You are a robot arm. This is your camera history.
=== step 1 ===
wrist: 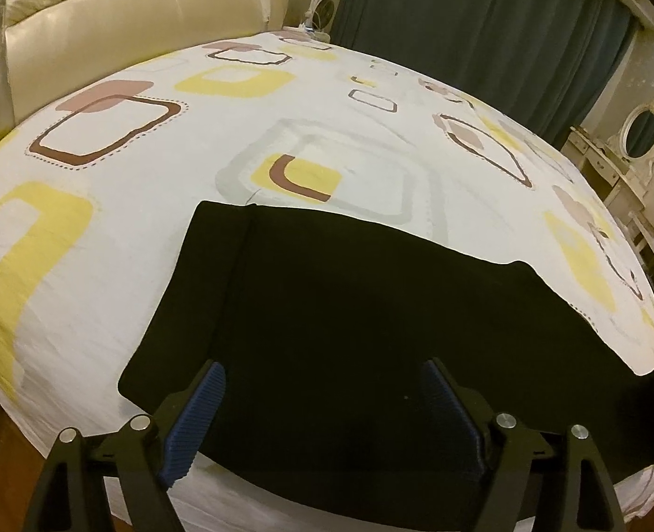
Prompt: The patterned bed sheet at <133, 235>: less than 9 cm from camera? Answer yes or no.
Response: no

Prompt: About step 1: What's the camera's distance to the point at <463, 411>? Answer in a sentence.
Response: Its depth is about 7.0 cm.

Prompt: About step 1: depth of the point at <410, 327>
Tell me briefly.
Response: Depth: 16.6 cm.

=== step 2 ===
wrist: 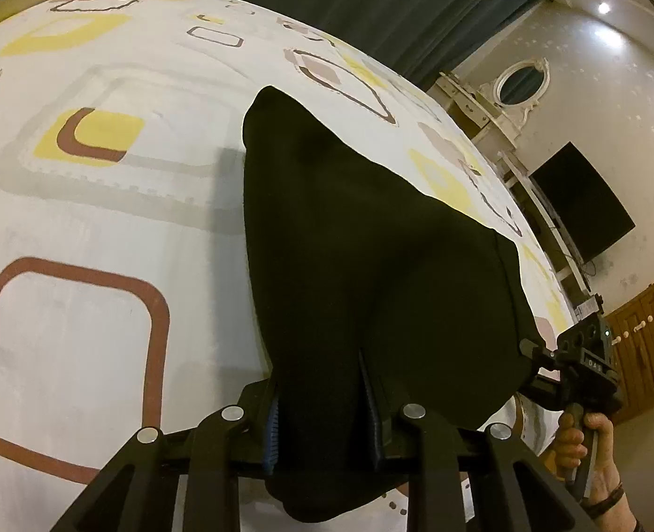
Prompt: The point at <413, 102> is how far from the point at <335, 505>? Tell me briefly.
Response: Somewhere around 112.8 cm.

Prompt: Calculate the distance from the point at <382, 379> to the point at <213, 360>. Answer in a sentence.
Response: I'd say 7.9 cm.

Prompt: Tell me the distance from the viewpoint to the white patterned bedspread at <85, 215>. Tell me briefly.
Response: Looks like 11.9 cm.

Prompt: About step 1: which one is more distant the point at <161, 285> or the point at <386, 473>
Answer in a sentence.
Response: My answer is the point at <161, 285>.

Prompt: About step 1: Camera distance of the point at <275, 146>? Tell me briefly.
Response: Looks like 33.2 cm.

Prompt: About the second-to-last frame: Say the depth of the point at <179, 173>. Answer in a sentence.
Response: The point at <179, 173> sits about 26.3 cm away.

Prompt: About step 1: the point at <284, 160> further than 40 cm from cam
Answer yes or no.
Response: no

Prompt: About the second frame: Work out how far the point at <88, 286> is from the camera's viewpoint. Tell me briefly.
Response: 10.4 cm, roughly.

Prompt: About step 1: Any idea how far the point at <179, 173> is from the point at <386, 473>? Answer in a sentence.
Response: I'd say 30.9 cm.

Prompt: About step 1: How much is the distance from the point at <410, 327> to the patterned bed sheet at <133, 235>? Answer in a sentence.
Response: That's roughly 22.3 cm.

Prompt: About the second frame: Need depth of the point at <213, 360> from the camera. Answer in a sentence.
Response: Its depth is about 12.4 cm.

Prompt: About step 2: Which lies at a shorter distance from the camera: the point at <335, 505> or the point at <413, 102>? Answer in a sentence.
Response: That would be the point at <335, 505>.

